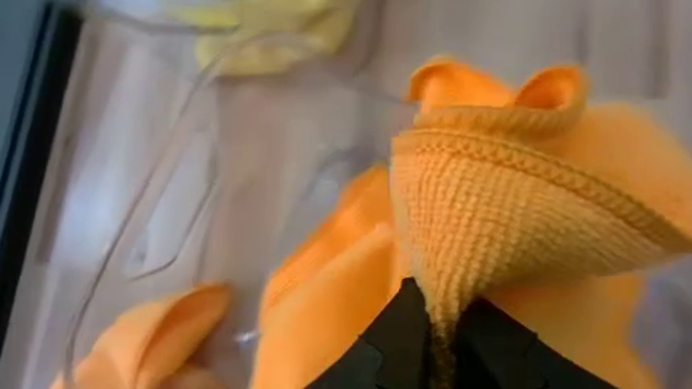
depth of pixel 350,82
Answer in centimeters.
The camera is 30.5 centimeters from pixel 350,82.
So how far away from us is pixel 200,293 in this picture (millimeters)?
Around 287 millimeters.
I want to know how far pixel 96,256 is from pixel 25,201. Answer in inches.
Roughly 2.8 inches.
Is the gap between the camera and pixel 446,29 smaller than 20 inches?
yep
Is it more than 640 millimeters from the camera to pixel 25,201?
nope
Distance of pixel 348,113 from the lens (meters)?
It's 0.301 meters away.
